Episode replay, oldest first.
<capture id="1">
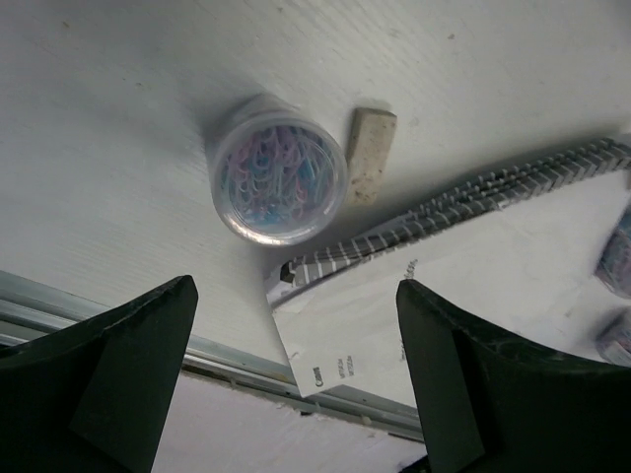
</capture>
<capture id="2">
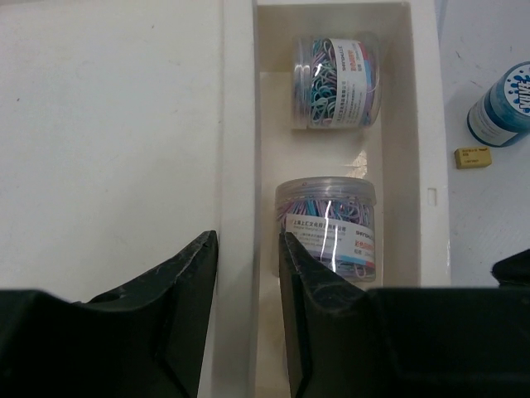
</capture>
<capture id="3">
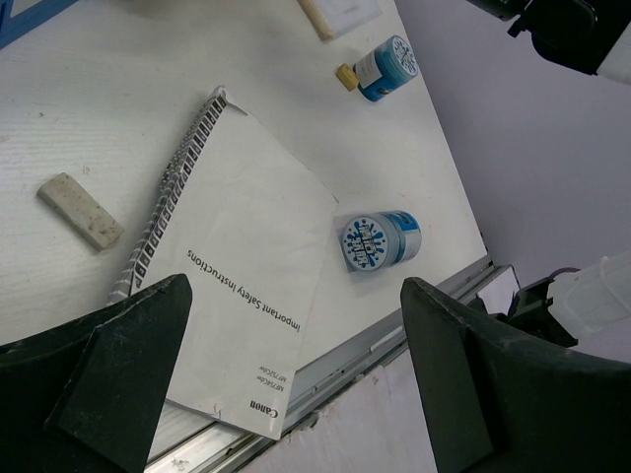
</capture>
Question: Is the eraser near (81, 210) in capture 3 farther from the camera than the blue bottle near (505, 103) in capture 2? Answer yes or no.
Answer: no

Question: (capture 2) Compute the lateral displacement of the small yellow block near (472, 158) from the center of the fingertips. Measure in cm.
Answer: 24.5 cm right

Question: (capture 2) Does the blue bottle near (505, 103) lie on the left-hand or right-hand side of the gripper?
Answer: right

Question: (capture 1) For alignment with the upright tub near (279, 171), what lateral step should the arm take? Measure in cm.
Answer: 0.7 cm left

